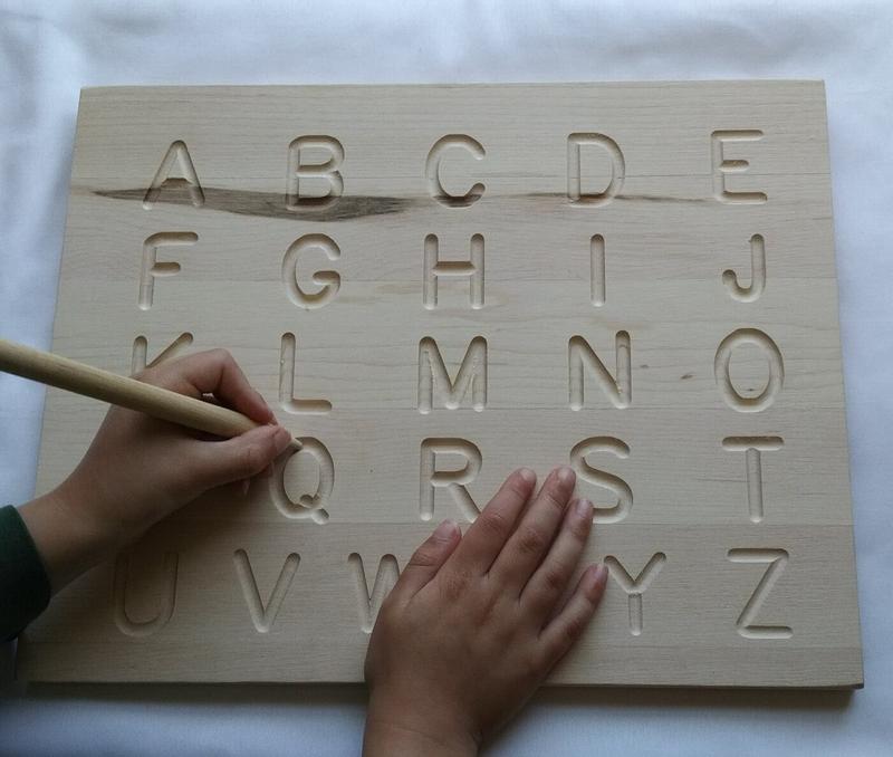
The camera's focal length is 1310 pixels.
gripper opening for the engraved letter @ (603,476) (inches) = 1.0
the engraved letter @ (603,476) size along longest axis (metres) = 0.044
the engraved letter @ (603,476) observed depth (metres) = 0.666
